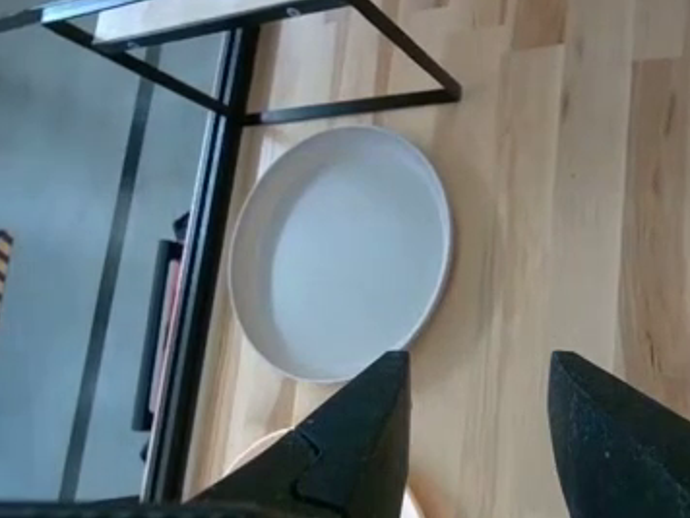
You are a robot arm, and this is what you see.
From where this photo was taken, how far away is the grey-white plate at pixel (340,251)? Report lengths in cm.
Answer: ~46.8 centimeters
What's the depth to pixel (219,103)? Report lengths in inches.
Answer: ~21.0 inches
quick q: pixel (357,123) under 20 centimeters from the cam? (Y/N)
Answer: N
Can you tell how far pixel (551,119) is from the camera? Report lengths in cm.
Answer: ~39.7 centimeters
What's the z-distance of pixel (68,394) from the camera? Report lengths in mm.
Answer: ~2039 millimeters
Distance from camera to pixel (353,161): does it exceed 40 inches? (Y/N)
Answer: N
